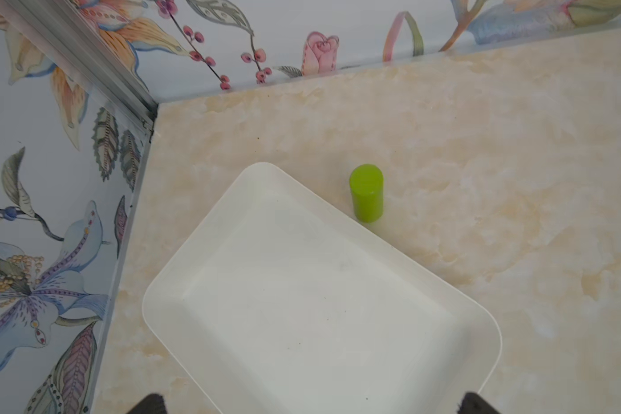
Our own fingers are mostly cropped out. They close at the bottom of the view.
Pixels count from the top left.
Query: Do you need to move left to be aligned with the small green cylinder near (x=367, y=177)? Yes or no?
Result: No.
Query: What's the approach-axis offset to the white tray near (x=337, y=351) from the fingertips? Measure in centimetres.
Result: Approx. 14.0 centimetres.
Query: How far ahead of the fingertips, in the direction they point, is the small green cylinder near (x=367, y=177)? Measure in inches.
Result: The small green cylinder near (x=367, y=177): 7.6 inches.
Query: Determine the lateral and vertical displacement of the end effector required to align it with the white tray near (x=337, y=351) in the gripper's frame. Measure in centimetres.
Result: It's 2.1 centimetres right and 12.0 centimetres down in the gripper's frame.
